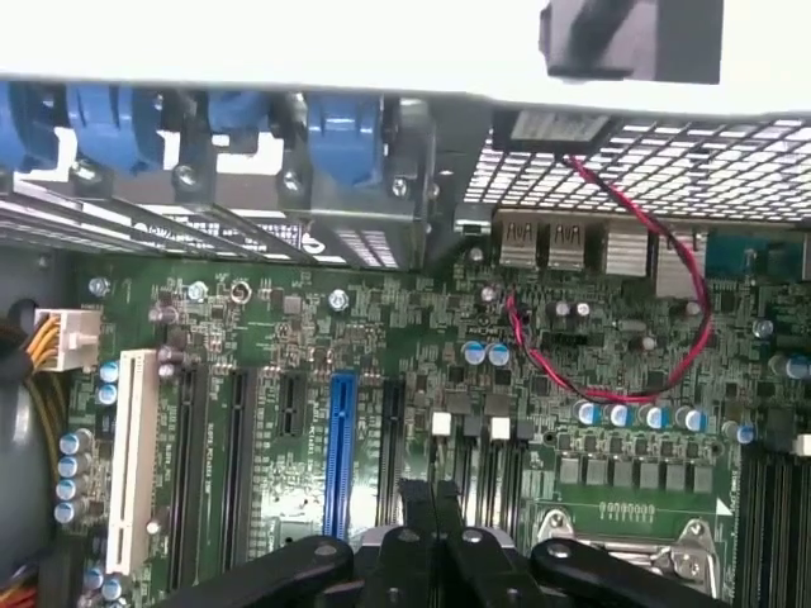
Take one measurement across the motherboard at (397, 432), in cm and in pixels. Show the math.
Physical size ≈ 26.1 cm
Opposite edges: (91, 430), (751, 435)
Size in the image = sqrt((751 - 91)^2 + (435 - 430)^2) = 660 px
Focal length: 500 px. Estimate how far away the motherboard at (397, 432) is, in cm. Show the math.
Distance from the camera = focal length * physical size / size in the image = 500 * 26.1 / 660 = 19.8 cm
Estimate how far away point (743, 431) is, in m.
0.190
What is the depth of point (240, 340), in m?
0.204
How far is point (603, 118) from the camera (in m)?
0.061
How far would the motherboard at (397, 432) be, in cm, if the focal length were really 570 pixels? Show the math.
Distance from the camera = focal length * physical size / size in the image = 570 * 26.1 / 660 = 22.5 cm
